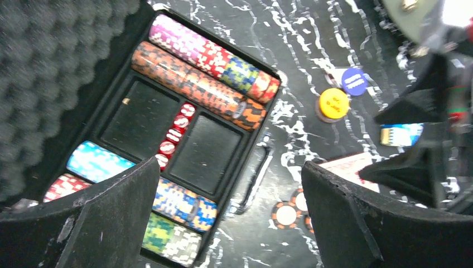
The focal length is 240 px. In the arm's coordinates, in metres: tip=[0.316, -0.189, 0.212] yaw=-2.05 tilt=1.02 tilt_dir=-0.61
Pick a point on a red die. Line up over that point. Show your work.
Red die: at (174, 135)
Going straight down, the gripper lands at: (201, 166)
Gap right in the picture ~ -0.036 m
Gap up in the picture ~ 0.040 m
Picture right, in the arm's axes = (cos(yaw), sin(yaw)) = (cos(-2.05), sin(-2.05)) = (-0.461, -0.887)
Picture up, in the arm's axes = (-sin(yaw), cos(yaw)) = (0.887, -0.461)
Move = gap right * picture right + gap up * picture up = -0.036 * (-0.461, -0.887) + 0.040 * (0.887, -0.461) = (0.052, 0.013) m
Target = tip + move = (0.316, -0.189) + (0.052, 0.013) = (0.368, -0.176) m
Length of the move = sqrt(0.052**2 + 0.013**2) = 0.054 m
Lined up already (within 0.02 m)? 0.054 >= 0.02, so no
